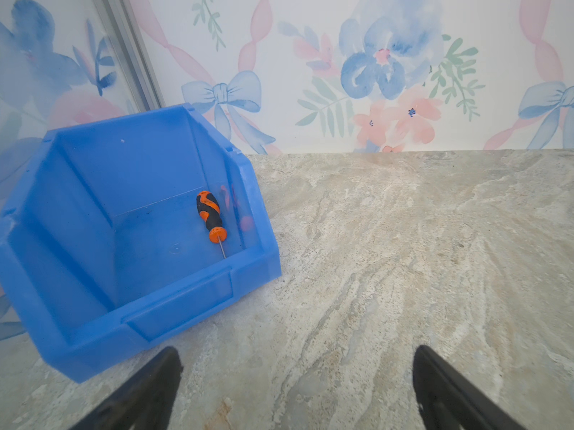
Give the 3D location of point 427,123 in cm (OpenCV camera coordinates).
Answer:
(24.9, -15.1, 41.7)

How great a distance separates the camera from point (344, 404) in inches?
6.39

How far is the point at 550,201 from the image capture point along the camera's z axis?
29.7cm

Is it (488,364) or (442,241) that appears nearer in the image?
(488,364)

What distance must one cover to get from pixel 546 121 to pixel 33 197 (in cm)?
66.9

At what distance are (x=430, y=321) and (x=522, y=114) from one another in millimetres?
414

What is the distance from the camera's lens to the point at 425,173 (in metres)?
0.368

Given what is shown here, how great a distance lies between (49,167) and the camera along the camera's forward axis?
223 millimetres

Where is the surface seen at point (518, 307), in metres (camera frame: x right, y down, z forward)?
(0.203, 0.075, 0.200)

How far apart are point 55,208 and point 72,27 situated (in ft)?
0.908

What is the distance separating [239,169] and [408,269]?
19.0 centimetres

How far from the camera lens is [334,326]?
8.03 inches

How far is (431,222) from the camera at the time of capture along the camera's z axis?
28.8 cm

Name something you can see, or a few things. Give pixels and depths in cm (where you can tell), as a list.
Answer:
- screwdriver (211, 216): 28.6 cm
- bin (69, 223)

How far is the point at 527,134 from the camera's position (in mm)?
404

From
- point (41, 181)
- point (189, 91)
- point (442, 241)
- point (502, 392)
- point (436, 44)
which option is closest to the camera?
point (502, 392)

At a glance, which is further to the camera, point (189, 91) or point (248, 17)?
point (189, 91)

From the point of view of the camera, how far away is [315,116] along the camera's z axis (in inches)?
17.20
